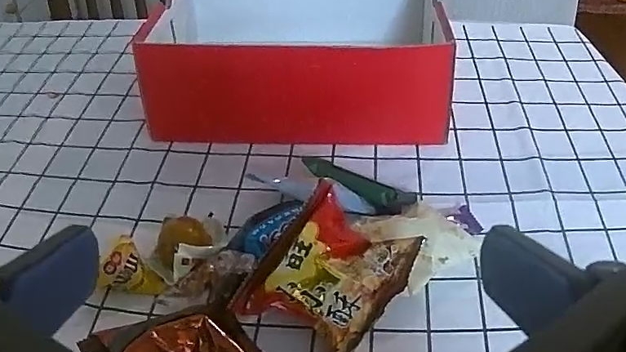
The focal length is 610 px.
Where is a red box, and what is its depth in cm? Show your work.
Location: (264, 51)
Opposite edges: (132, 50), (455, 50)
Apparent span = 455 − 132 = 323 px
True span ≈ 27.5 cm
Depth = focal length × true span ÷ apparent span = 610 × 27.5 ÷ 323 = 51.9 cm
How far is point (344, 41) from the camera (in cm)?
72.7
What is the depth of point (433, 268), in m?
0.409
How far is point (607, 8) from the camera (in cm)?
258.6
